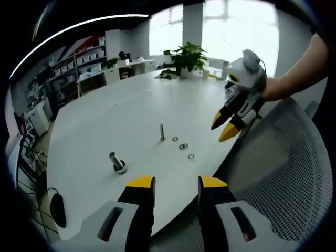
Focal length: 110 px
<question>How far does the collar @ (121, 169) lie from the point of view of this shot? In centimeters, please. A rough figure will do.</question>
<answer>approximately 25cm</answer>
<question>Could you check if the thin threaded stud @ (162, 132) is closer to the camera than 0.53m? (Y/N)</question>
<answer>Y</answer>
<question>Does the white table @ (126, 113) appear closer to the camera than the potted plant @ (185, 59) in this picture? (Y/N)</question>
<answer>Y</answer>
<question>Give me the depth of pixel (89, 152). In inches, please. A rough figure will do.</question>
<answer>approximately 12in</answer>
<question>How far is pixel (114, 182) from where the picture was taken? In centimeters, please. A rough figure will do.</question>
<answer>approximately 23cm</answer>
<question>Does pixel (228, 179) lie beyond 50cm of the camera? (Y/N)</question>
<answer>N</answer>
